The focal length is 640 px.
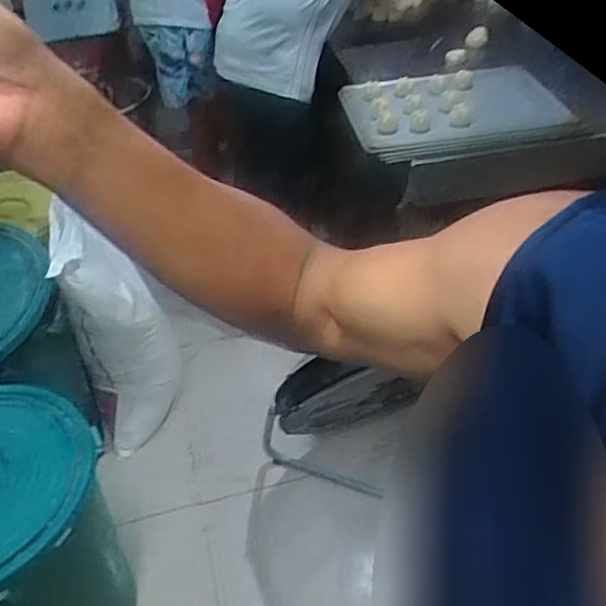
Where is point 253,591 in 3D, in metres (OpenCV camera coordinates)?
(-0.111, 0.650, 1.439)

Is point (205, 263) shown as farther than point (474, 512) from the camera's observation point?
No

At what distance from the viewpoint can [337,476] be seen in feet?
5.272

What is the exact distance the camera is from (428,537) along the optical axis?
1498 mm

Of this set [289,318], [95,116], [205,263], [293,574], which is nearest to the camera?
[95,116]

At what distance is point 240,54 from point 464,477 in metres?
1.168

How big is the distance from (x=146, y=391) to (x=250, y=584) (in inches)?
21.87

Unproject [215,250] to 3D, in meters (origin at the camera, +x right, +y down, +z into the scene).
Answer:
(-0.055, -0.033, 0.398)

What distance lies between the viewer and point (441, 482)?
1.564m

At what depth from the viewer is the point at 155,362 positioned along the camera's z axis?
64.77 inches

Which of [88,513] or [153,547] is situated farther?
[153,547]

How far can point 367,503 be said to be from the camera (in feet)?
5.128

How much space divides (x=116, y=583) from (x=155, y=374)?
51.7 centimetres

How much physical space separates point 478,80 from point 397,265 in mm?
1253

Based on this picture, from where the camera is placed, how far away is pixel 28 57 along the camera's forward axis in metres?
0.306

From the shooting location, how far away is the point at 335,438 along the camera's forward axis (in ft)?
5.402

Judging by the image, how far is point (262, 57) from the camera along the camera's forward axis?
5.118ft

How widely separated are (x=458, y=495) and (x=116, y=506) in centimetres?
86.2

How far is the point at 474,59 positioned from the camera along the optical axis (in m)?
1.530

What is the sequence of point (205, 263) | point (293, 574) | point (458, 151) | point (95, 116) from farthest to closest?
point (293, 574) → point (458, 151) → point (205, 263) → point (95, 116)

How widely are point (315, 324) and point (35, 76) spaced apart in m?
0.221

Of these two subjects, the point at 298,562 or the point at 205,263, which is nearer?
the point at 205,263

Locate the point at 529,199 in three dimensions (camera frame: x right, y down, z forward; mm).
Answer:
(113, -52, 319)
